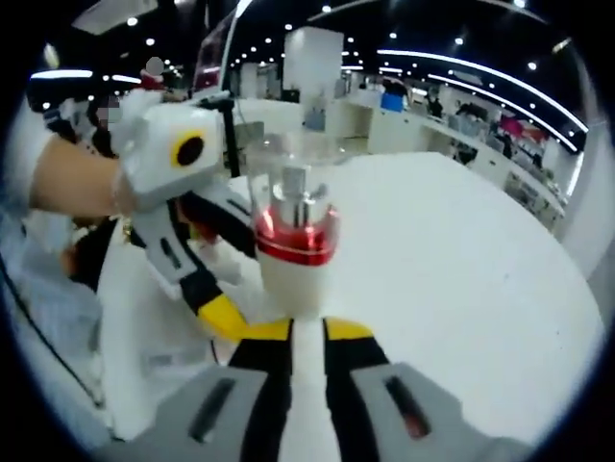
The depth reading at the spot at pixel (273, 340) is 9 centimeters.
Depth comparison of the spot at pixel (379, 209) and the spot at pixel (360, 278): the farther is the spot at pixel (379, 209).
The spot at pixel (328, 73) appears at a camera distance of 344 centimeters.
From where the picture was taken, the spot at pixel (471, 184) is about 50 centimeters away.
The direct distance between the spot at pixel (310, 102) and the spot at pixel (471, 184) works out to 414 centimeters.
